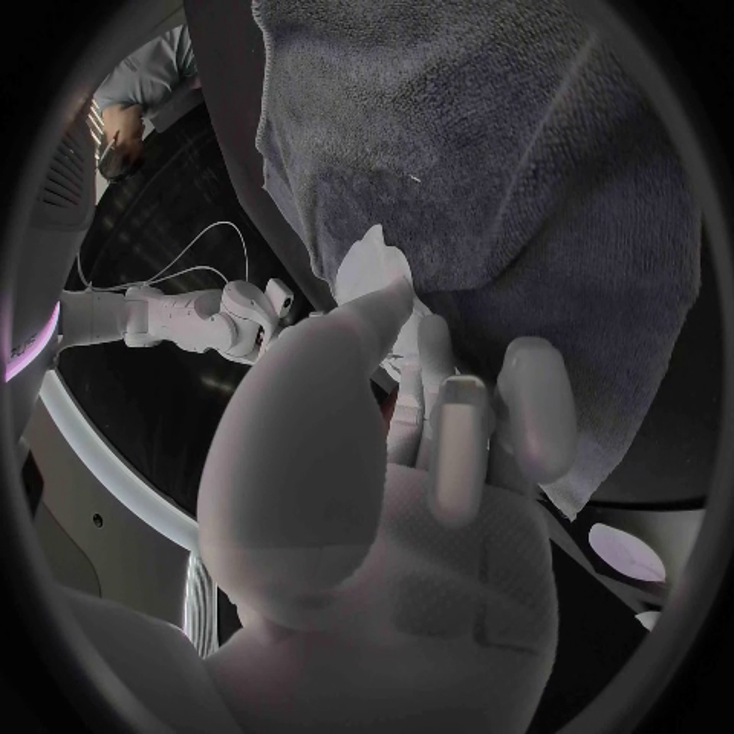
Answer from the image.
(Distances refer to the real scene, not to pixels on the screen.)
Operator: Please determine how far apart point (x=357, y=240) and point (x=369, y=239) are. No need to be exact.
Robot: 20 mm.
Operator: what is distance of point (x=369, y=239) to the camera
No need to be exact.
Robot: 125 mm.
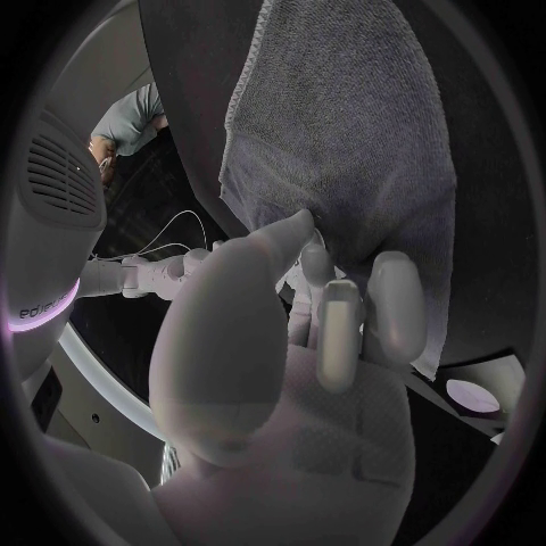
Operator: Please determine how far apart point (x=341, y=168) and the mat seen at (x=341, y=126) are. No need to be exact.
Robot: 20 mm.
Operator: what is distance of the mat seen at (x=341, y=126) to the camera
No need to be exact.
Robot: 60 mm.
